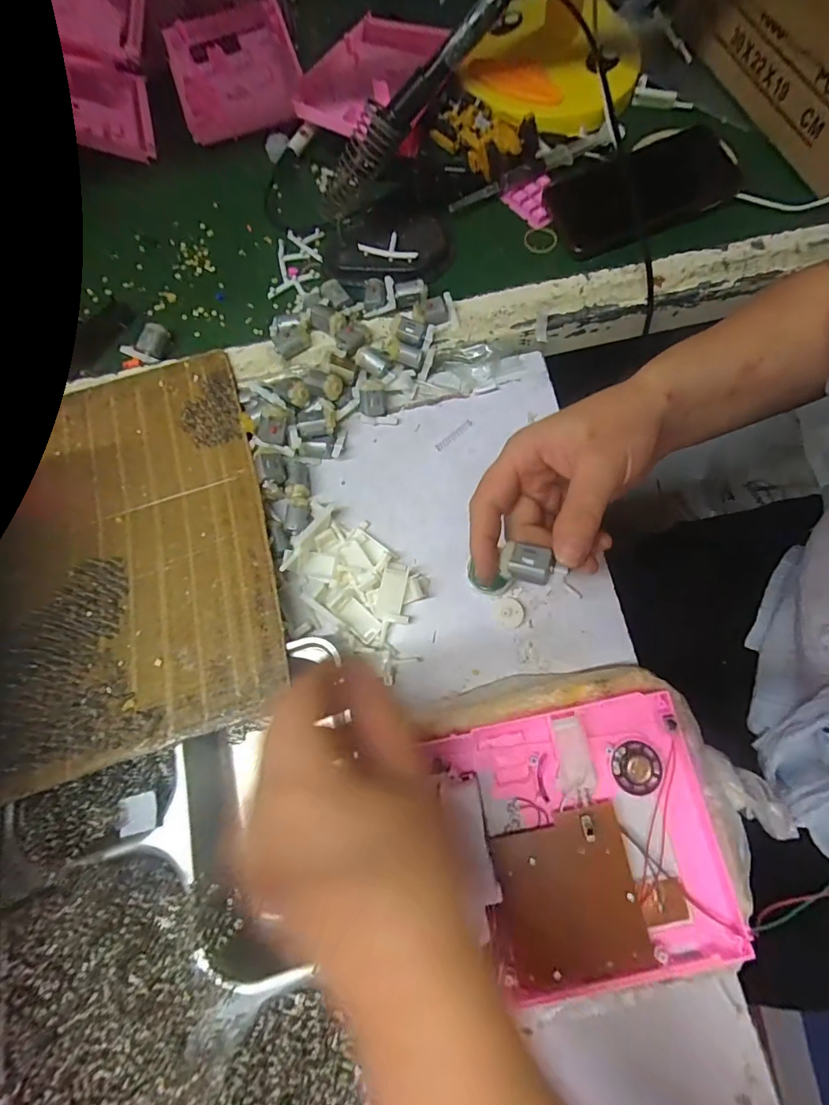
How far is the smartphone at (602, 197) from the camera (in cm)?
44.2
